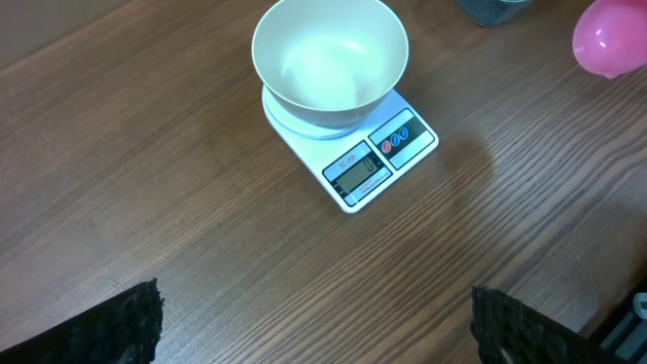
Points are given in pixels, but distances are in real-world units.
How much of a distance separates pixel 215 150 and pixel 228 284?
0.17 meters

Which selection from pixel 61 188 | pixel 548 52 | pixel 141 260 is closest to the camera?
pixel 141 260

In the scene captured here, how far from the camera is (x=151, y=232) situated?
0.39 meters

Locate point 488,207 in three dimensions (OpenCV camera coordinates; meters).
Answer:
(0.198, 0.030, 0.399)

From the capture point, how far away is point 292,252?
0.38 meters

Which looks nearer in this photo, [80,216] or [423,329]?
[423,329]

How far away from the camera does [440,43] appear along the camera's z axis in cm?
48.0

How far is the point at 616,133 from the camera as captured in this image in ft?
1.42

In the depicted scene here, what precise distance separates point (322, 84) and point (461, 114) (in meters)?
0.19

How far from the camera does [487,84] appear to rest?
45.6 centimetres

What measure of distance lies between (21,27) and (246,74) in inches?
13.80

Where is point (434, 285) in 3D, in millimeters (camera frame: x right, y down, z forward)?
(124, 115, 370)

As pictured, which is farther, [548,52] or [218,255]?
[548,52]

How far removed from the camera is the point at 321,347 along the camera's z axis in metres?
0.35

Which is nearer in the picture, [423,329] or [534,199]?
[423,329]

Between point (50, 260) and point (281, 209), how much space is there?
0.890 feet

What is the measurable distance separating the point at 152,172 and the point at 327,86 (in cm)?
24.2

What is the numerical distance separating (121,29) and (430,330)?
1.907ft

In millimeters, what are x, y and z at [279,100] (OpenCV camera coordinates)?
(-45, -83, 340)

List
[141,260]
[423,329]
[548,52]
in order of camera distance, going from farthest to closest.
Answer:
[548,52] > [141,260] > [423,329]

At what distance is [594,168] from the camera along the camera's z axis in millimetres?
416

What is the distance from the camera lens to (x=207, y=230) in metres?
0.39

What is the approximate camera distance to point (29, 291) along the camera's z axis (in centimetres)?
36.9
